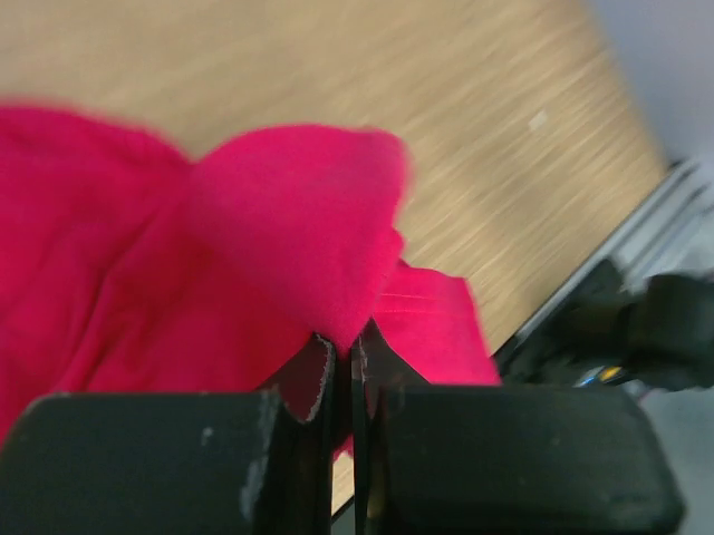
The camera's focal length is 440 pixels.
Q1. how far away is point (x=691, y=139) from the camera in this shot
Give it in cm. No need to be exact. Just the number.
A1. 53

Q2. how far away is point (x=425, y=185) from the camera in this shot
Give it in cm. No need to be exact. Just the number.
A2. 41

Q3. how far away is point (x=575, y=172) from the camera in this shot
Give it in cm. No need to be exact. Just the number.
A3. 50

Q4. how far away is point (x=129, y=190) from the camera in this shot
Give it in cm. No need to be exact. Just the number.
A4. 29

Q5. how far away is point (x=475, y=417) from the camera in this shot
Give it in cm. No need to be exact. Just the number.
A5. 3

